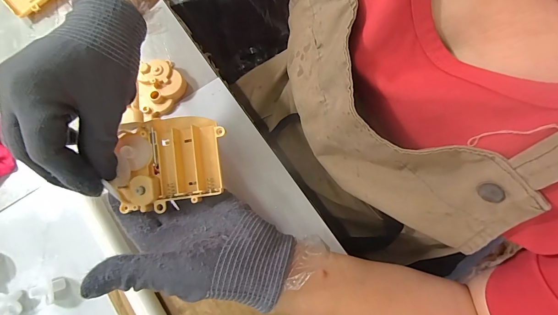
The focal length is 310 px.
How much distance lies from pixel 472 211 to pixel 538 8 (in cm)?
11.7

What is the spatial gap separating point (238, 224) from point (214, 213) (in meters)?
0.024

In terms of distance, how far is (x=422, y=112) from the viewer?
0.197 meters

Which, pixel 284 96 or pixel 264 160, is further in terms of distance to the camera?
pixel 284 96

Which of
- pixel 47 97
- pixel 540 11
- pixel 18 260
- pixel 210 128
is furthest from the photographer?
pixel 18 260

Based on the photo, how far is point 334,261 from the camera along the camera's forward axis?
0.801ft

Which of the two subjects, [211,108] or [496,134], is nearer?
[496,134]

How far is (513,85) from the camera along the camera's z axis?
6.59 inches

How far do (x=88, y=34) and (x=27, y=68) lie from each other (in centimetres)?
4.1

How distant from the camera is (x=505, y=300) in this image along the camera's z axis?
0.217m

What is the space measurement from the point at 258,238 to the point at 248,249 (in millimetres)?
11

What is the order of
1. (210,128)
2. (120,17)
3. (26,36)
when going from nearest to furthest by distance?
(120,17) < (210,128) < (26,36)

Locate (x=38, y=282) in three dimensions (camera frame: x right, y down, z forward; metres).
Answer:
(-0.230, 0.119, 0.295)

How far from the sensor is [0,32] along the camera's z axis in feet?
1.199

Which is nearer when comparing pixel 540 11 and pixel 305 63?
pixel 540 11

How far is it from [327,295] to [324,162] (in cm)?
10.6

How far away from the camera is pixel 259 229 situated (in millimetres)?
225

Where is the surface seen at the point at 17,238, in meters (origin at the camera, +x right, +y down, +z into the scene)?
(-0.258, 0.079, 0.305)

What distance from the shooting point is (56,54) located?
0.187m

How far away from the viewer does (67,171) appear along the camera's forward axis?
0.650 feet

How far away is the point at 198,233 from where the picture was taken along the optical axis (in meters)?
0.224

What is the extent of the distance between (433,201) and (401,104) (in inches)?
2.73

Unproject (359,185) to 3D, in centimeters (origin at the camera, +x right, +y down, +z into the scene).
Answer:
(6.5, 2.3, 25.2)
